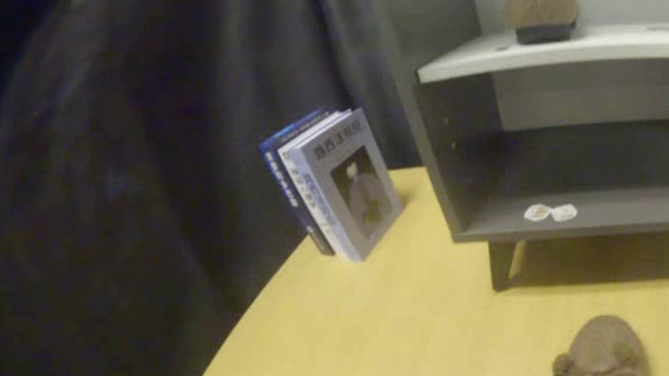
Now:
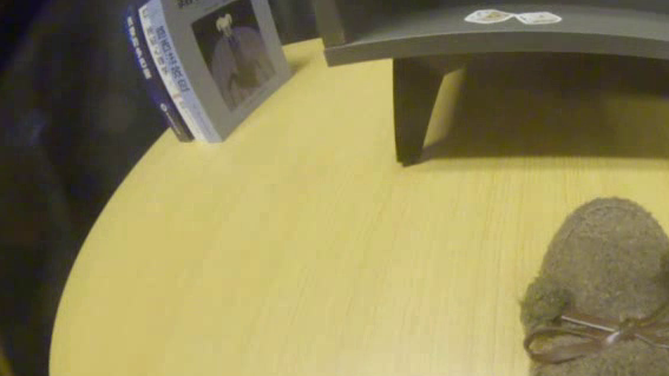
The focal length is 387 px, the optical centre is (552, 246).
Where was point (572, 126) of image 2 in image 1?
[601, 261]
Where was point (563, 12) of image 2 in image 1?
[579, 202]
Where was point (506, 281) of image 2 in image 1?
[556, 359]
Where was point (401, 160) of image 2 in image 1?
[495, 288]
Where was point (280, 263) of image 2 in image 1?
[421, 346]
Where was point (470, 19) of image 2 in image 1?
[527, 215]
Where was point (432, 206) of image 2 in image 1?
[515, 316]
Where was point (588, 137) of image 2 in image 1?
[610, 268]
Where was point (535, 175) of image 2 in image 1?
[575, 296]
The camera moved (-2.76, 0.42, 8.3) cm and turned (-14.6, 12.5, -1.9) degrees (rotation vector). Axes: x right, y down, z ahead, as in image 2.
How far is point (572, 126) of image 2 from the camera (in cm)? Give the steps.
In image 1: (601, 261)
Lens distortion: too large to triangulate
Depth ~ 13.9 cm
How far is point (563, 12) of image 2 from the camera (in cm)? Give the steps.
In image 1: (579, 202)
Lens distortion: too large to triangulate
Depth ~ 9.1 cm
